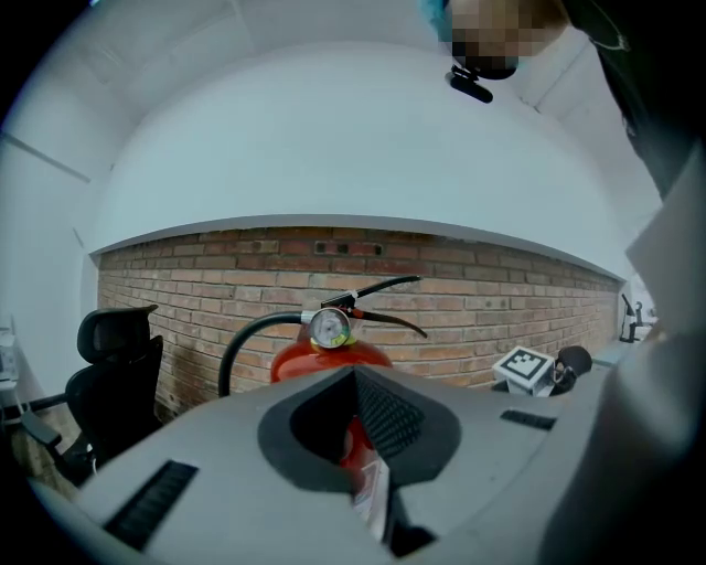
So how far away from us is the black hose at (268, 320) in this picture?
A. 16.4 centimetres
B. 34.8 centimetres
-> A
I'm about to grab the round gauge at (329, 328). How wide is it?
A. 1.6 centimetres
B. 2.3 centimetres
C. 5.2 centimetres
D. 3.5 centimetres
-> D
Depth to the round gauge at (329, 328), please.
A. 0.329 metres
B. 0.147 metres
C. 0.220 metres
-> B
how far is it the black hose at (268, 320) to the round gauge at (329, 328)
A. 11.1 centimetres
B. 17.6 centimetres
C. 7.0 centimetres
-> C
